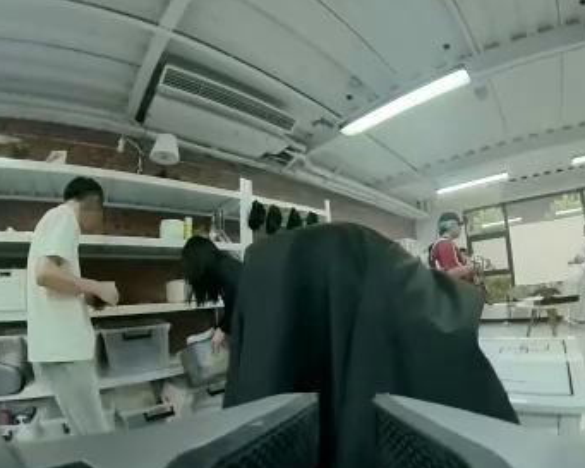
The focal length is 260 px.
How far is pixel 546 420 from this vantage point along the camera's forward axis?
28.8 cm

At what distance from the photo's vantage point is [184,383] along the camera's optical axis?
1547 millimetres

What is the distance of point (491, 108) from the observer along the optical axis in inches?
92.79

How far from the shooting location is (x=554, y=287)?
10.842ft

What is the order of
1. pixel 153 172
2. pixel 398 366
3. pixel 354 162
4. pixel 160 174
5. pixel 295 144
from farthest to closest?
pixel 354 162 > pixel 295 144 > pixel 153 172 > pixel 160 174 > pixel 398 366

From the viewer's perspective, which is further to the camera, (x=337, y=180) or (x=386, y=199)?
(x=386, y=199)

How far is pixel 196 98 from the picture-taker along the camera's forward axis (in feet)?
6.825

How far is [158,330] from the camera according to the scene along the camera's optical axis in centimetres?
155.1

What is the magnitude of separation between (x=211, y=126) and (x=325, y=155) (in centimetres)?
180.3

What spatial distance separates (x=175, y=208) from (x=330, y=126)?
160.8 cm

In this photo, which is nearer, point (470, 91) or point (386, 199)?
point (470, 91)

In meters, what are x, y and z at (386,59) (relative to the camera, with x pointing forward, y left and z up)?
(1.977, -0.748, 1.556)

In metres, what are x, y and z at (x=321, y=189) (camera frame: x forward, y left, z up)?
(3.960, -0.433, 0.687)

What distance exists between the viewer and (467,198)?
184.35 inches

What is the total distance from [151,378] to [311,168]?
2.736 m

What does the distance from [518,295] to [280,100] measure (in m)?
5.430

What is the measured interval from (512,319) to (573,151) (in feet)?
11.454

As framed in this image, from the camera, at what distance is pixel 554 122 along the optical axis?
225.5 centimetres

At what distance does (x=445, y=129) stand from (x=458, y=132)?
23.5 centimetres

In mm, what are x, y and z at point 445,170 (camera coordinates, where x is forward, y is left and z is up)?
(3780, -2460, 1119)

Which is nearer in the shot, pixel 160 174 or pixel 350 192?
pixel 160 174

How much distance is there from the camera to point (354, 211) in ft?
14.314

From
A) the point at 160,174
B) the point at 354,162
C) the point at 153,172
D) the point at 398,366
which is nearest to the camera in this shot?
the point at 398,366
